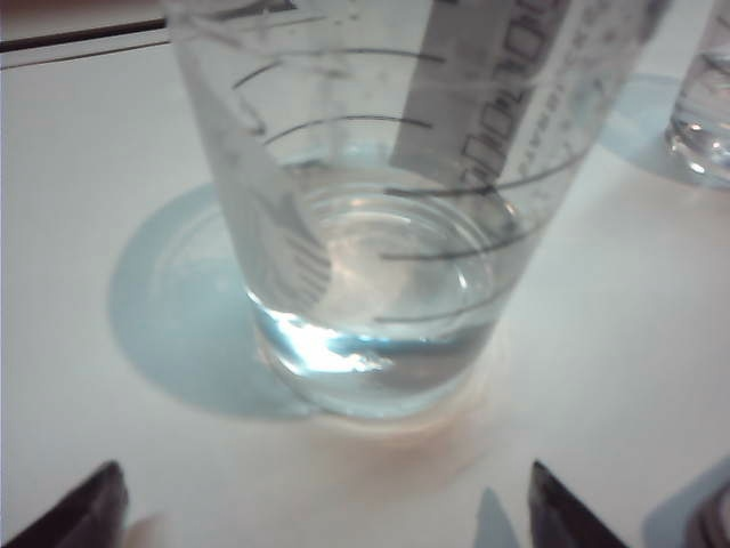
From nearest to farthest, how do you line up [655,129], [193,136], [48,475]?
1. [48,475]
2. [193,136]
3. [655,129]

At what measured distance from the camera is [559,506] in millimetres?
84

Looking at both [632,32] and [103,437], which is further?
[632,32]

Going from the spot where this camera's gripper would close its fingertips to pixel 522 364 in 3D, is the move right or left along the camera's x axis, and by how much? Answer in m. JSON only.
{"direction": "right", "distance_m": 0.054}

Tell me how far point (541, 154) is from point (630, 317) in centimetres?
9.4

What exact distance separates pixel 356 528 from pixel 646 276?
13.3 centimetres

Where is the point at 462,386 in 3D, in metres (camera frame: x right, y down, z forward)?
(0.025, 0.032, 0.148)

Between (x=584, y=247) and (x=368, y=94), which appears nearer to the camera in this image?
(x=584, y=247)

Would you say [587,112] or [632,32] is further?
[632,32]

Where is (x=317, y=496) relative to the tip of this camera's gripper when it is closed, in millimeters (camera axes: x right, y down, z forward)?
(-4, 15, 29)

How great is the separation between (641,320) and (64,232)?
0.196 metres

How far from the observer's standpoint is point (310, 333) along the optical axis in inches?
6.10

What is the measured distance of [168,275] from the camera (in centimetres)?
16.9

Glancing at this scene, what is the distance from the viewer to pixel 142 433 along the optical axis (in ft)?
0.432

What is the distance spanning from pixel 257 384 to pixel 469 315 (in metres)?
0.069

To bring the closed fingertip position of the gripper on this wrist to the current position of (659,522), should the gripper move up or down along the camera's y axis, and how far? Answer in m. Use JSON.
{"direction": "down", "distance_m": 0.022}

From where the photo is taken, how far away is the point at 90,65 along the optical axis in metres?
0.259

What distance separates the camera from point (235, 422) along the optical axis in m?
0.135

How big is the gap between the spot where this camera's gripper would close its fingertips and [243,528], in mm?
36

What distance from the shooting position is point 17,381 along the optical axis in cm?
13.9

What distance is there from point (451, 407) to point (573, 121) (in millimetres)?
177

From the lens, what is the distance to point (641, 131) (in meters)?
0.257

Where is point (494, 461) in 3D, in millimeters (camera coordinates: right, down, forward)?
(31, 48, 133)

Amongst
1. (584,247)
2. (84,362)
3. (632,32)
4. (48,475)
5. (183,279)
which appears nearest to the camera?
(48,475)

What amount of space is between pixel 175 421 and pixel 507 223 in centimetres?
13.5

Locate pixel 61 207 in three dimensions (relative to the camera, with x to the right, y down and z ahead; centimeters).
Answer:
(-11.3, -2.4, 18.7)

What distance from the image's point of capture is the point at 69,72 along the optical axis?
25.3cm
